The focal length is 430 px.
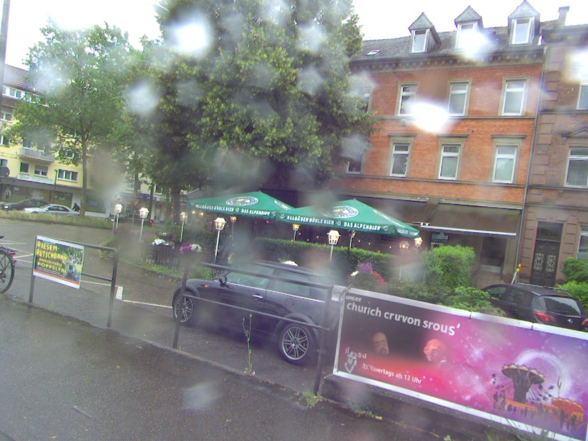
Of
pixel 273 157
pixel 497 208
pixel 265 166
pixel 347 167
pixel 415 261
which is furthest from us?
pixel 347 167

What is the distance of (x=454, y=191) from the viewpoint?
79.1ft

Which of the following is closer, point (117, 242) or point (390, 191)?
point (117, 242)

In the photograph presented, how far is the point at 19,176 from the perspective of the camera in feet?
166

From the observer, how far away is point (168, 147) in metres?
21.8

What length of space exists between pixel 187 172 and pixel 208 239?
4.06m

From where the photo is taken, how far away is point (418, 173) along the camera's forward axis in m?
25.1

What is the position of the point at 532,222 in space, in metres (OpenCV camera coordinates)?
(12.07, 0.08, 22.07)

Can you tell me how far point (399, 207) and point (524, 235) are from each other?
6392mm

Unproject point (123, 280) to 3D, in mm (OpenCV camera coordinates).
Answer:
(-5118, 1734, 12851)

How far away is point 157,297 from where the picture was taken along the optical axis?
1081 centimetres

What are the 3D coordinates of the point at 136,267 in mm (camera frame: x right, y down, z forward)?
(-6009, 1729, 16339)

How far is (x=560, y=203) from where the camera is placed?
21627 millimetres

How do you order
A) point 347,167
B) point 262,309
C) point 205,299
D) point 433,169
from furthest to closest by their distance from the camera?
1. point 347,167
2. point 433,169
3. point 205,299
4. point 262,309

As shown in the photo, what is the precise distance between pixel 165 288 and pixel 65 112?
29298mm

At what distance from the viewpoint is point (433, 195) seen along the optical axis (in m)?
24.6

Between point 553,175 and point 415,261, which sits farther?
point 553,175

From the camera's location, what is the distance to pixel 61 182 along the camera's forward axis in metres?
55.1

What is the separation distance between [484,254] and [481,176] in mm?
4089

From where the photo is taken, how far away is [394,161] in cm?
2615

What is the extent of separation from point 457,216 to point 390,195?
4.30 m

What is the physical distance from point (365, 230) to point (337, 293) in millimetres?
6205

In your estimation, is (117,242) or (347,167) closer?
(117,242)
